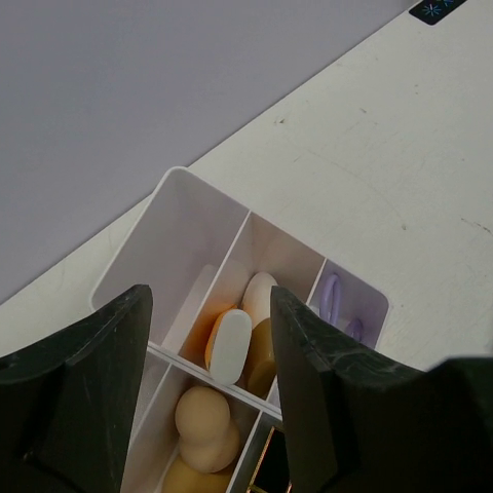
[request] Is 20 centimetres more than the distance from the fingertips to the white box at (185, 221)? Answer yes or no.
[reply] Yes
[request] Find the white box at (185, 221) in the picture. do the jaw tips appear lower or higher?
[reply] Lower
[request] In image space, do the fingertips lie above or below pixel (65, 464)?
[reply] Above
